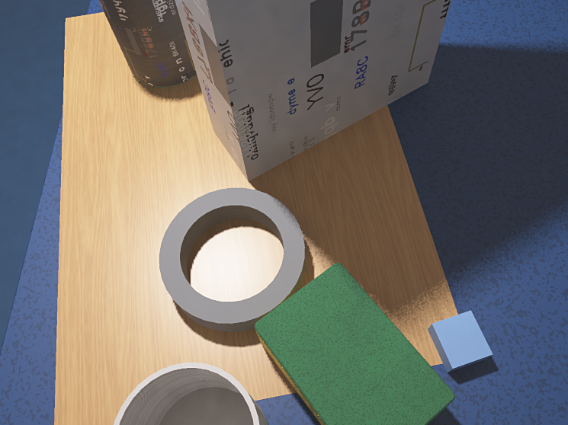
In the comparison between the block at (x=459, y=341) and pixel (x=448, y=87), the closer to the camera is the block at (x=459, y=341).
The sponge at (x=351, y=361) is at a depth of 0.323 m.
Pixel (x=178, y=24) is at a depth of 0.427 m.
Measured from the camera, pixel (x=299, y=243) is 0.379 m away.
Between pixel (x=83, y=7) and pixel (x=470, y=260), the object deeper in the scene is pixel (x=83, y=7).
Pixel (x=259, y=351) has a depth from the camera of 0.369 m.
Pixel (x=164, y=266) lies at roughly 0.376 m from the camera.
